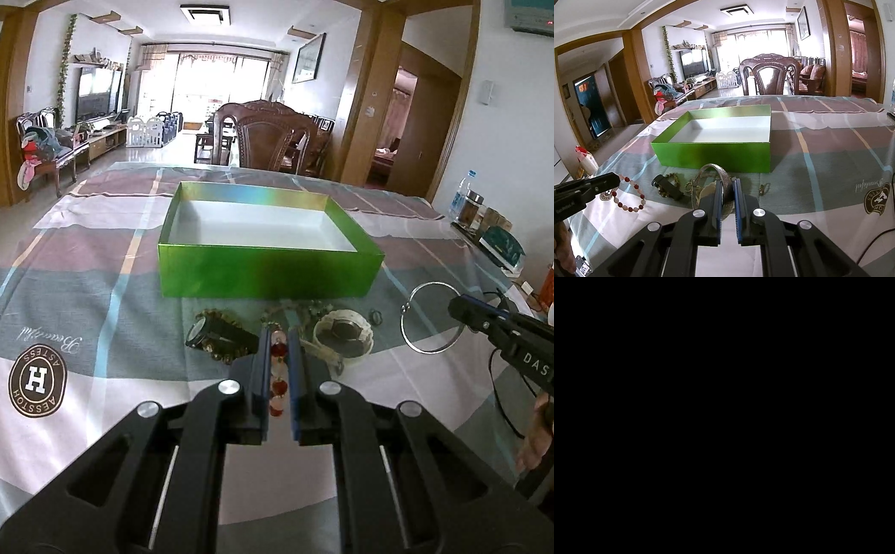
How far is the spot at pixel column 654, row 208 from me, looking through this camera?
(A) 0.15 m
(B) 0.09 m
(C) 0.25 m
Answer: C
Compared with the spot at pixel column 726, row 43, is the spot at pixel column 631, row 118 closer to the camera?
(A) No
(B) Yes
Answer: B
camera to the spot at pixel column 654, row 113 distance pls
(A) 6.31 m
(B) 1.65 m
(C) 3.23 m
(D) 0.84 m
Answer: C
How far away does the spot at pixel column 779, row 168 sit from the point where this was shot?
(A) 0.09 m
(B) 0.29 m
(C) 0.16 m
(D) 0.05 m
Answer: B
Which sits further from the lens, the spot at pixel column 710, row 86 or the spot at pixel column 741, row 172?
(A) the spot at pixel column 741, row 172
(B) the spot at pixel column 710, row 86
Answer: B
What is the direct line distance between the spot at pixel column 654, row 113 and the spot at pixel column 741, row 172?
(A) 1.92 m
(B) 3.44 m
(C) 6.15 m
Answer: B
